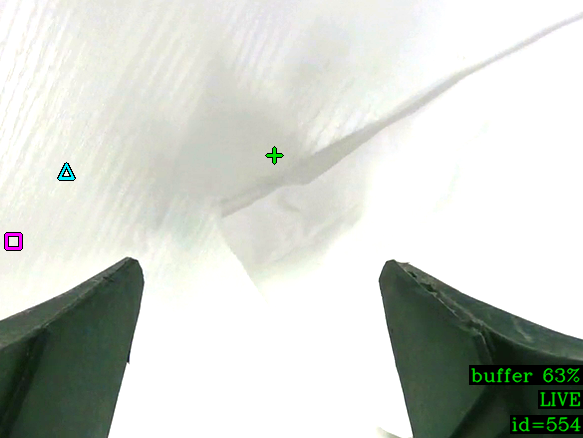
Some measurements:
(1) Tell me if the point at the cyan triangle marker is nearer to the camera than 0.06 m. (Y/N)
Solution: N.
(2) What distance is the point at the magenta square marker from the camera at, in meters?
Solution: 0.145
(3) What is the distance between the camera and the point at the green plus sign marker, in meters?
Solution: 0.154
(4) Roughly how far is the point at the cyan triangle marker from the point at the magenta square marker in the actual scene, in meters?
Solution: 0.032
